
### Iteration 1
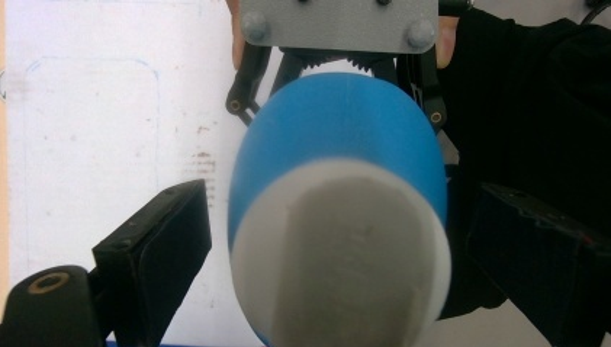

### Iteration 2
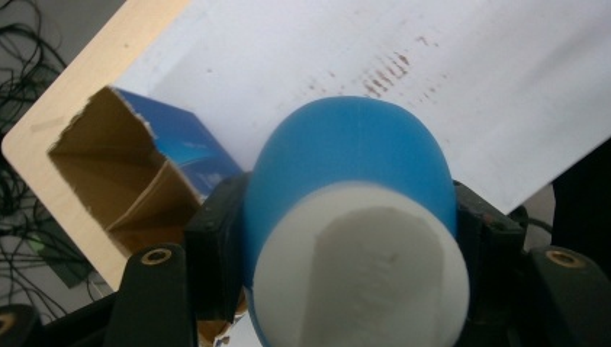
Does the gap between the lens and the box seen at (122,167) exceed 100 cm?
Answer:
no
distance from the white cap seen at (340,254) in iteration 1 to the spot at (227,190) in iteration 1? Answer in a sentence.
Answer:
The segment joining the white cap seen at (340,254) in iteration 1 and the spot at (227,190) in iteration 1 has a length of 37.2 cm.
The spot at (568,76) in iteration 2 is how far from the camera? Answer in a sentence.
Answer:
In camera coordinates, the spot at (568,76) in iteration 2 has a depth of 38.7 cm.
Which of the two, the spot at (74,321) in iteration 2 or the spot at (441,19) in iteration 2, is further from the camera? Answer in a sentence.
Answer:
As for the spot at (74,321) in iteration 2 and the spot at (441,19) in iteration 2, the farther away is the spot at (441,19) in iteration 2.
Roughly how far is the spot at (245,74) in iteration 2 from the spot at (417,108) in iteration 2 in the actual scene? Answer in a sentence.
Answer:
The actual distance between the spot at (245,74) in iteration 2 and the spot at (417,108) in iteration 2 is close to 23.8 cm.
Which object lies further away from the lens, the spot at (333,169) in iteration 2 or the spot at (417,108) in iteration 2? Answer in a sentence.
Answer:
Between the spot at (333,169) in iteration 2 and the spot at (417,108) in iteration 2, the object deeper in the scene is the spot at (417,108) in iteration 2.
